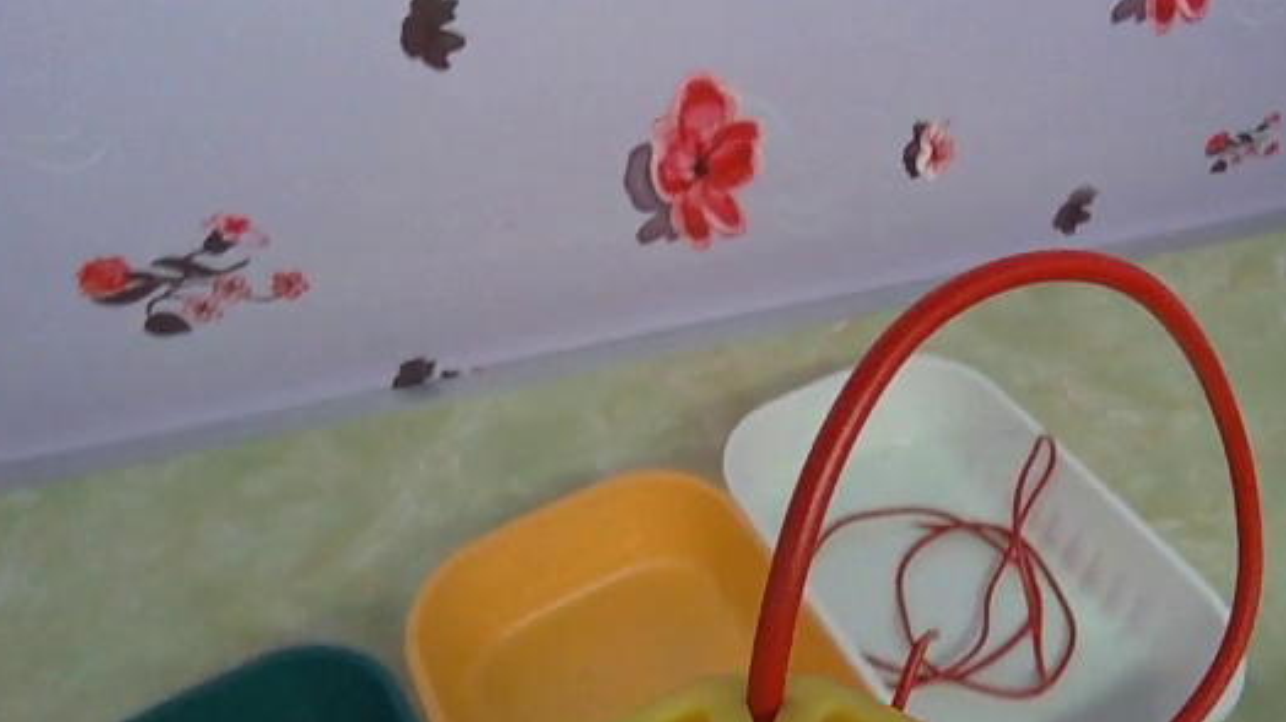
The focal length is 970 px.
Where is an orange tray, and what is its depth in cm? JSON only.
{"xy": [619, 593], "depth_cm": 50.1}
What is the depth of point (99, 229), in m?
0.516
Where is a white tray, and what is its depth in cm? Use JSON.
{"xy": [946, 443], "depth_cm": 56.1}
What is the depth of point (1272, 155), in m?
0.737
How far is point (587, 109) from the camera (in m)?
0.553
